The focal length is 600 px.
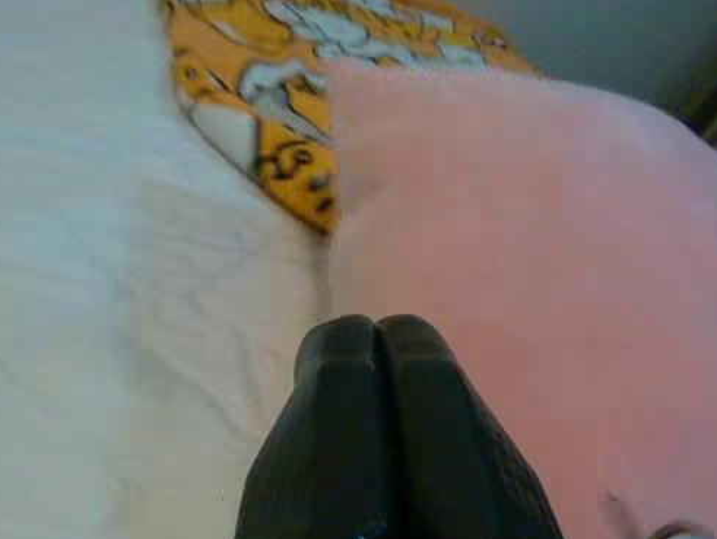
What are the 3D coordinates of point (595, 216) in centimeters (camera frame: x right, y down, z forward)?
(10.6, -2.3, 27.2)

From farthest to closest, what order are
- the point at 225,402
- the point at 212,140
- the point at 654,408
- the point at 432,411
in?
the point at 212,140 > the point at 225,402 > the point at 654,408 > the point at 432,411

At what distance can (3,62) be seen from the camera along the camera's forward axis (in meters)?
0.45

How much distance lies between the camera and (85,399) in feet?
0.85

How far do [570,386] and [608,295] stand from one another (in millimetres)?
51

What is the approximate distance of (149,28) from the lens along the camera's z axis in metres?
0.61

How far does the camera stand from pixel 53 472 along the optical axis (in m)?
0.23

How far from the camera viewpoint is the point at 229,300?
1.144 ft

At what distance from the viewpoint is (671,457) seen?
192mm

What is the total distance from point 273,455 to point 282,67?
2.055 feet

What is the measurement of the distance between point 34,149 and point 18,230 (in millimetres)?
88

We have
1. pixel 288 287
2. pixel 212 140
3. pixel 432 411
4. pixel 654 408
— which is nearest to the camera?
pixel 432 411

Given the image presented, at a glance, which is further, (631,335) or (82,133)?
(82,133)

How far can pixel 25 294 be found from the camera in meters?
0.29

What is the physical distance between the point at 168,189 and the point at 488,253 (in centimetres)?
24.9

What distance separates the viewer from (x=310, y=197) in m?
0.44

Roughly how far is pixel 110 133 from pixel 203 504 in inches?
11.92

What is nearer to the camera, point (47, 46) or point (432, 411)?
point (432, 411)

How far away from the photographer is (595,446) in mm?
192

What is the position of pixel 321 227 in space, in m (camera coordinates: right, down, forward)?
(-0.027, -0.031, 0.437)

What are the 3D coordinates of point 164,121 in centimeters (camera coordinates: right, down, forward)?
(-15.8, -12.0, 47.6)

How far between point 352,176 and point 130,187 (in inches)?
6.71
